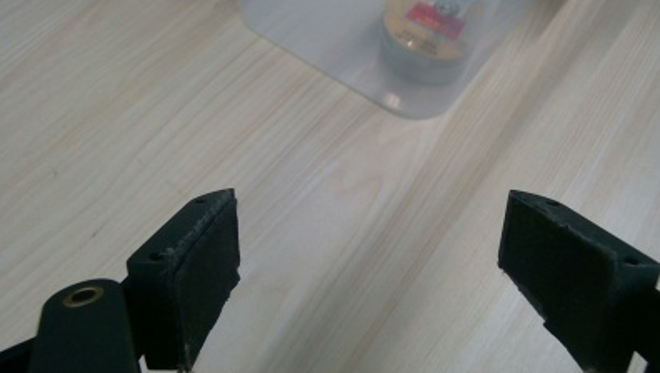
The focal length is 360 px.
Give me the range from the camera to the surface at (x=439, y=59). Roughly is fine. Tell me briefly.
Estimated at 8 in.
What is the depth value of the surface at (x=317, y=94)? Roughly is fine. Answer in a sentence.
I'd estimate 9 in.
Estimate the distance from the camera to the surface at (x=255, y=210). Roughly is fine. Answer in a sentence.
The camera is 8 in from the surface at (x=255, y=210).
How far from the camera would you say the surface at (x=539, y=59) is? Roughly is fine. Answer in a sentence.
The surface at (x=539, y=59) sits about 10 in away.
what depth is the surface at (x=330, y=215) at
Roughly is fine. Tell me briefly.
About 8 in.
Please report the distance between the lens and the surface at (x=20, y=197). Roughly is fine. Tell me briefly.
Around 9 in.
